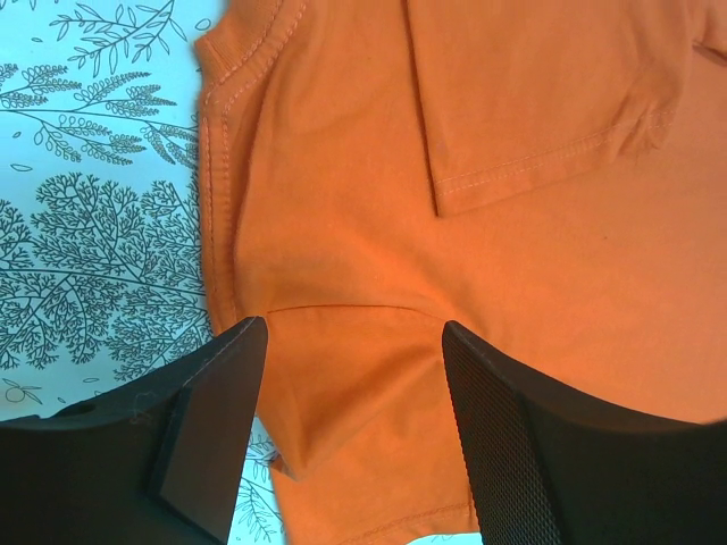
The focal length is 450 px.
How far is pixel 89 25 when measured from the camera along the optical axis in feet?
0.536

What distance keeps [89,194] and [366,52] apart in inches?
5.18

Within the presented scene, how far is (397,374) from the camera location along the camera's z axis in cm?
23.0

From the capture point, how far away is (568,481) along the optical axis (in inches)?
2.41

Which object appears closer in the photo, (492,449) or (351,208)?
(492,449)

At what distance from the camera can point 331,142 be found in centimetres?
20.2

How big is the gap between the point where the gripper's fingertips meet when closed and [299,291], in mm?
65

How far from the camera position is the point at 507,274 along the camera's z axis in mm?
248

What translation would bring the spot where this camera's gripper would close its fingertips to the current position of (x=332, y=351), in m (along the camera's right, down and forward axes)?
(-0.010, 0.019, 0.073)

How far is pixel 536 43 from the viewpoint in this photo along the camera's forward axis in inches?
8.81

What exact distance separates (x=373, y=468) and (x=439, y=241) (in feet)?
0.430

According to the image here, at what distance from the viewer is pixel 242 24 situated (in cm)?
17.9

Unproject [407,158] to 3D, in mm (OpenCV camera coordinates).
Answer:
(25, -57, 215)

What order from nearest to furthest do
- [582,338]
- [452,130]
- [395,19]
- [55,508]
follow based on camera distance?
1. [55,508]
2. [395,19]
3. [452,130]
4. [582,338]

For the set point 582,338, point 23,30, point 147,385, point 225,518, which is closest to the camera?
point 147,385

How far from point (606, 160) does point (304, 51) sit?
181mm

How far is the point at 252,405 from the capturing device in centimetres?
13.6

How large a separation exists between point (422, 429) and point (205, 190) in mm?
173

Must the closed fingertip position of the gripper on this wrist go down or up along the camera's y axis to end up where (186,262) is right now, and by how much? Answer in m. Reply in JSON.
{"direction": "up", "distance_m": 0.024}

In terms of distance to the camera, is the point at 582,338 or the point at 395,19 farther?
the point at 582,338

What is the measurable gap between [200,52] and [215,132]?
3.1 centimetres

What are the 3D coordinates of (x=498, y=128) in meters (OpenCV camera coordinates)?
(0.073, -0.076, 0.227)

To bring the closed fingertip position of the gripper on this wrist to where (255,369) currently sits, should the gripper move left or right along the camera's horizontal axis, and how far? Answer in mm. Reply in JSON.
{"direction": "left", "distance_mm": 29}

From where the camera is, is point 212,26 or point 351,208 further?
point 351,208

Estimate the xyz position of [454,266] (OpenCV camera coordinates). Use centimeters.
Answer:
(5.3, -0.6, 23.6)

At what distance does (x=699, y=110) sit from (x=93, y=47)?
327mm

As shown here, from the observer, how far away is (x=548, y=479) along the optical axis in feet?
0.221
